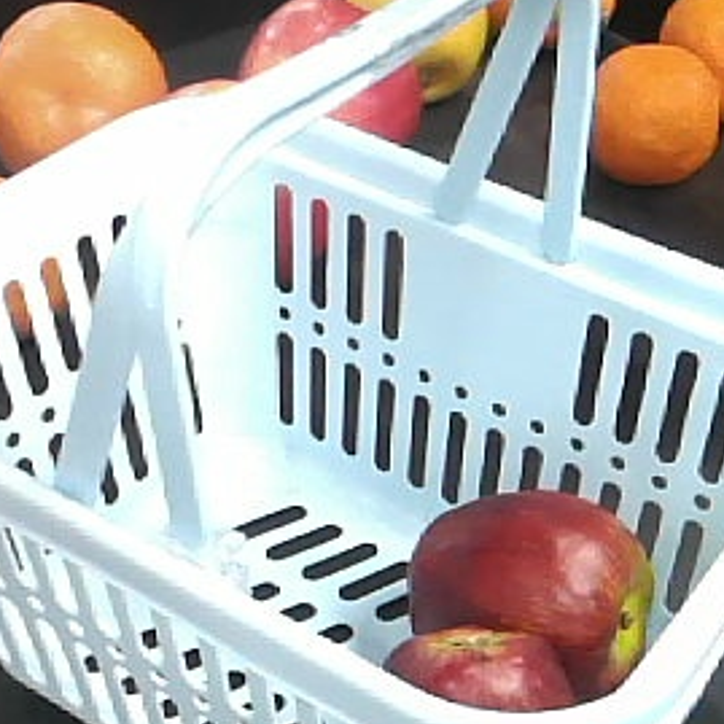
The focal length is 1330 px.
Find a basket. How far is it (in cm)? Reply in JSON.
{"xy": [211, 343], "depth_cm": 52.3}
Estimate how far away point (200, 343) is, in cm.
52.0
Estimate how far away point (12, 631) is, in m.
0.435
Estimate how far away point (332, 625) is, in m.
0.500
